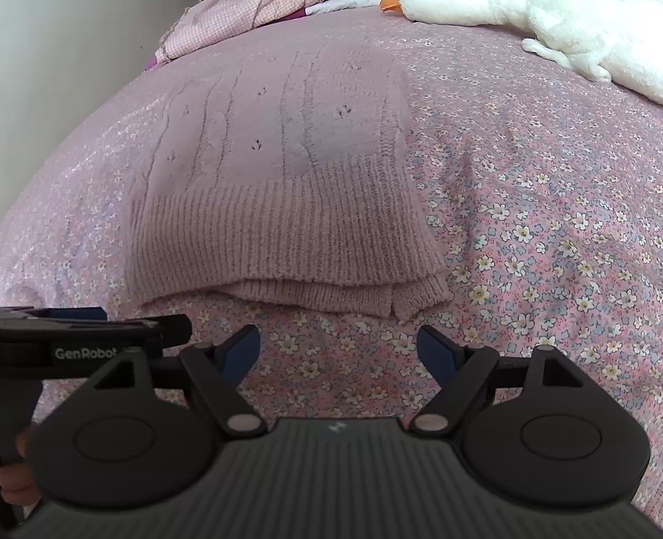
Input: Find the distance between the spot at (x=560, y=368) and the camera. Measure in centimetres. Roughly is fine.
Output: 7 cm
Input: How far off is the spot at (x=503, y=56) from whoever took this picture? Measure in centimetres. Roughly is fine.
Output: 35 cm
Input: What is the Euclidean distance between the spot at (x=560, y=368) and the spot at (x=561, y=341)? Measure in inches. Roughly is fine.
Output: 3 in
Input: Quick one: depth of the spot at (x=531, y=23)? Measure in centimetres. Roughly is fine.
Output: 32 cm
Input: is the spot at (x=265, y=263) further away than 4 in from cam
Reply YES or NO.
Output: YES
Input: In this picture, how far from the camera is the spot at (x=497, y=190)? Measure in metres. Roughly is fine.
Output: 0.18 m
